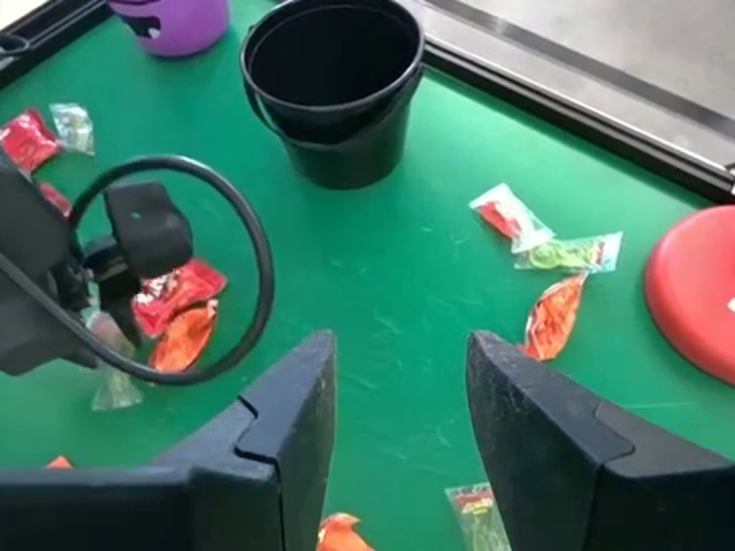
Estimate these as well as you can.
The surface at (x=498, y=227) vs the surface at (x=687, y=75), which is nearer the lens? the surface at (x=498, y=227)
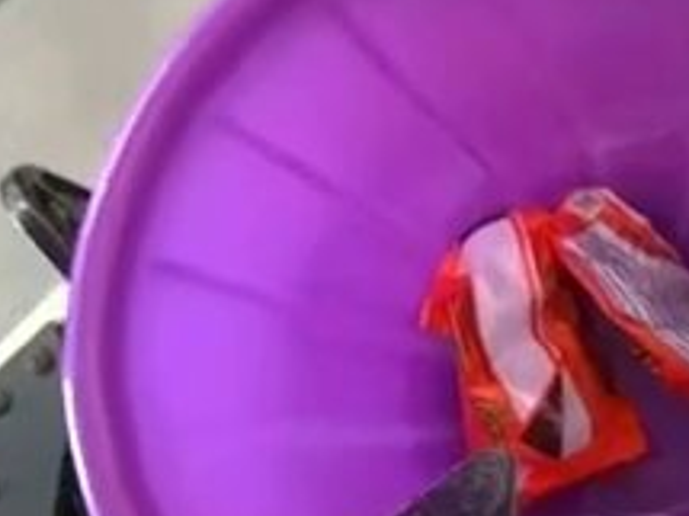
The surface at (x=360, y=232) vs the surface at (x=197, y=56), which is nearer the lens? the surface at (x=197, y=56)
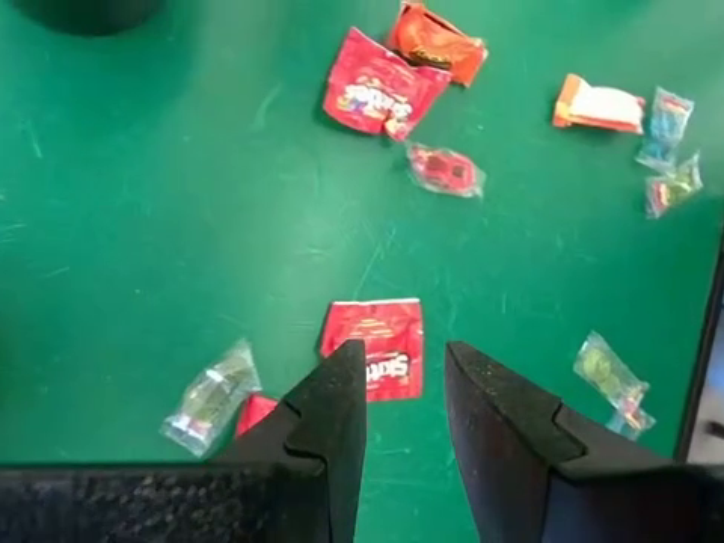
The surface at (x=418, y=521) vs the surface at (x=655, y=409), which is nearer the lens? the surface at (x=418, y=521)
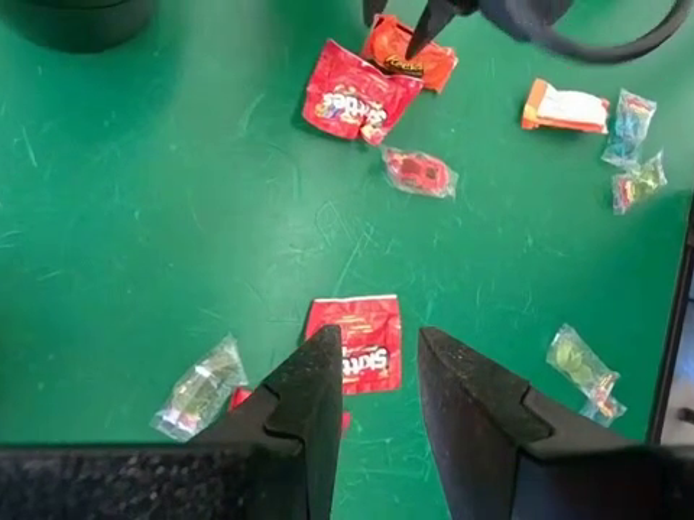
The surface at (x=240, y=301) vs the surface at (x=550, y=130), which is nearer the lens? the surface at (x=240, y=301)
